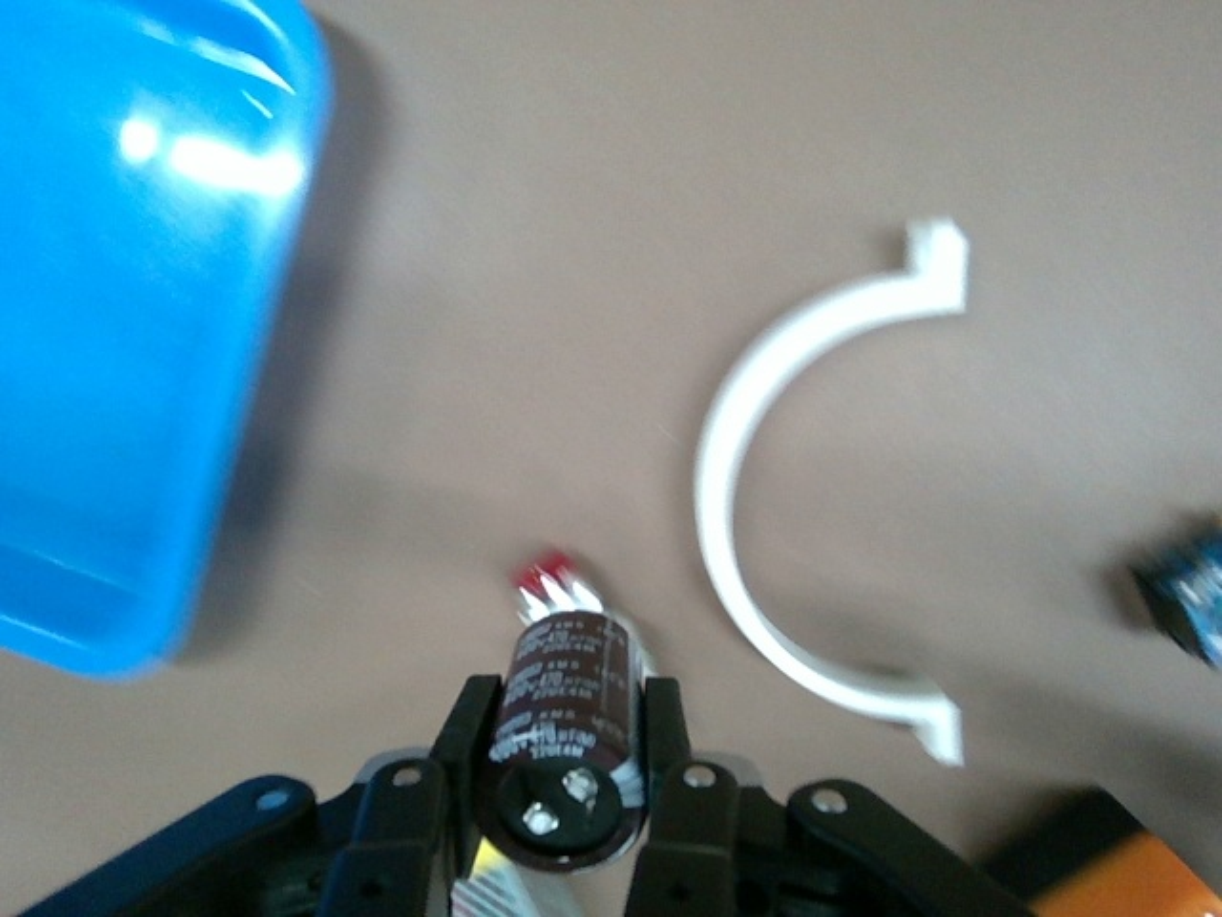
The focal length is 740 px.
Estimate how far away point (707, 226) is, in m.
0.270
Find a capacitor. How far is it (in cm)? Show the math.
Pixel: (562, 801)
Opposite edges: (497, 715), (638, 715)
Span in the image = 638 - 497 = 141 px
Physical span ≈ 2.6 cm
Depth = focal length × physical span / span in the image = 740 × 2.6 / 141 = 13.6 cm
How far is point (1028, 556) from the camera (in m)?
0.285
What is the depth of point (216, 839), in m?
0.100
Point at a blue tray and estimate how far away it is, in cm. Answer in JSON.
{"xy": [163, 123], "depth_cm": 27.1}
